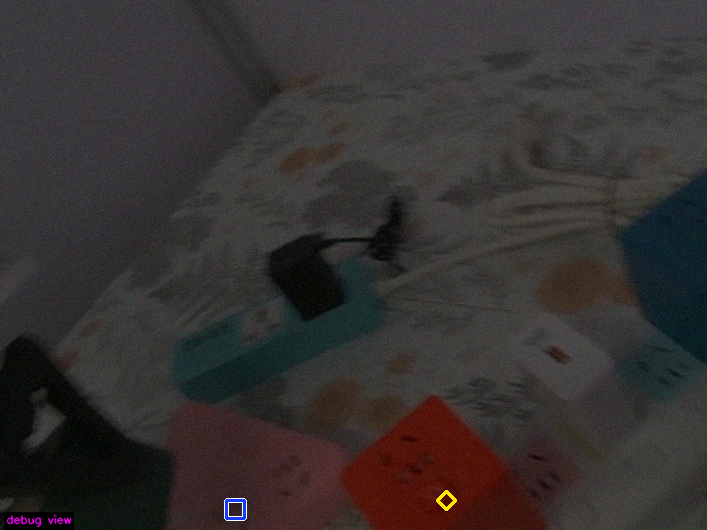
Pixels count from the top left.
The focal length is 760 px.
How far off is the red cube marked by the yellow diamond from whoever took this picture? 29.8 centimeters
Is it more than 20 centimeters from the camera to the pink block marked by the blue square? yes
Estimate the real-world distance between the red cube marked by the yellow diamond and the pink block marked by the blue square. 17.3 centimeters
